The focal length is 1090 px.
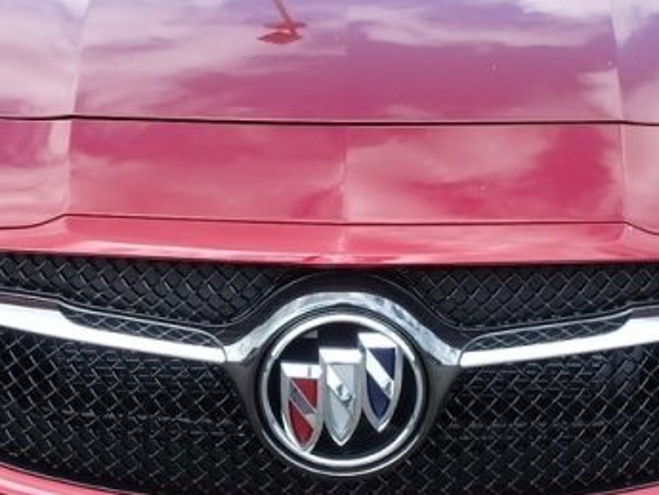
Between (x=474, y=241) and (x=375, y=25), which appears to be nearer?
(x=474, y=241)

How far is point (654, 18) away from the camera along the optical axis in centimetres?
152

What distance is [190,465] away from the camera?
1.21 m

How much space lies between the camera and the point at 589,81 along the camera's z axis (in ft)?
4.43

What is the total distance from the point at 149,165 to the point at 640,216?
0.54m

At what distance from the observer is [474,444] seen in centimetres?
119

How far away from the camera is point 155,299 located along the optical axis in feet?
3.88

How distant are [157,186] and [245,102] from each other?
0.17 metres

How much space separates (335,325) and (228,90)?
350mm

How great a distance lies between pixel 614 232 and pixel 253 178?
0.39 m

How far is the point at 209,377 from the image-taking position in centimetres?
119

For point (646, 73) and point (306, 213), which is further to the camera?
point (646, 73)

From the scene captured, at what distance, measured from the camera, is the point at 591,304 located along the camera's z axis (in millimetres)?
1183

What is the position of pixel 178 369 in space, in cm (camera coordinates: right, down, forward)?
(-16, 13, 119)

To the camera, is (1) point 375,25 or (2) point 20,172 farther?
(1) point 375,25

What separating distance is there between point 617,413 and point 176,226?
0.53m

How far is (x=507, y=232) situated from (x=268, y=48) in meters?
0.44

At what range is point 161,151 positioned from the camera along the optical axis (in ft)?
4.05

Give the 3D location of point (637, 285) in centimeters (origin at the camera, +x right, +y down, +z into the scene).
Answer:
(33, 4, 119)

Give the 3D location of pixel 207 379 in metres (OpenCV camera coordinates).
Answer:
(-0.13, 0.14, 1.19)

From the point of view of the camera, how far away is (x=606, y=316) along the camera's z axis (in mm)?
1186
